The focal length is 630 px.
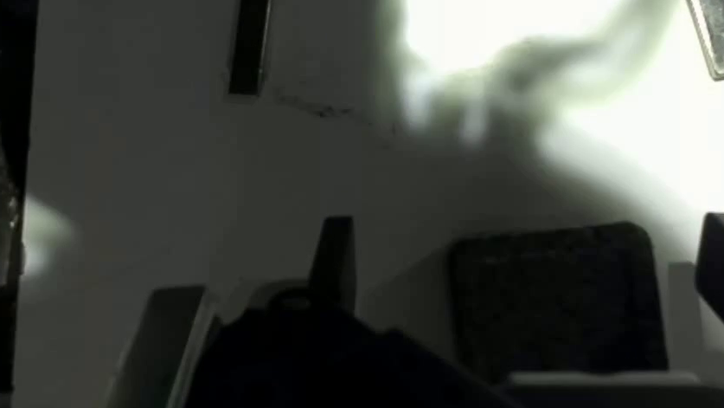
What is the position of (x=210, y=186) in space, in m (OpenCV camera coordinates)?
(-0.046, -0.006, 0.199)

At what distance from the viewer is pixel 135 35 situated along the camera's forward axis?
0.21m

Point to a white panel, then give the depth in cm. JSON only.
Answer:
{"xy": [141, 188], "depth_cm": 20.3}

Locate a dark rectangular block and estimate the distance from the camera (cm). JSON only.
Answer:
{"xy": [555, 292], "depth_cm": 16.4}

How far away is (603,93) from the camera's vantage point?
18.3cm

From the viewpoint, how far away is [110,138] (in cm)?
20.7

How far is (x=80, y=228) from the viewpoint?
0.671ft

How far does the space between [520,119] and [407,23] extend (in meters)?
0.05

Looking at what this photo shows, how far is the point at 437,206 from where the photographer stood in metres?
0.19

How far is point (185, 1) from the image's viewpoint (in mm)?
210

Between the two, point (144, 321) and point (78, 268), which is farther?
point (78, 268)

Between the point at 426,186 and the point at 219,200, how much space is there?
0.208 ft

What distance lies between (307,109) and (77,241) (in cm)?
8.1

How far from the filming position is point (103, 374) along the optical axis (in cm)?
19.6

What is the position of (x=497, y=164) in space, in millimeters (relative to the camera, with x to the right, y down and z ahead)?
(40, -12, 185)

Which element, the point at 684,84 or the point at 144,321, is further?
the point at 684,84

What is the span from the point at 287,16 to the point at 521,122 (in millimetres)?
82

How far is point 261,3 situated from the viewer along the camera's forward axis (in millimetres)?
204

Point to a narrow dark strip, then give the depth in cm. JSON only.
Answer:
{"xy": [254, 8], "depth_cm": 20.5}
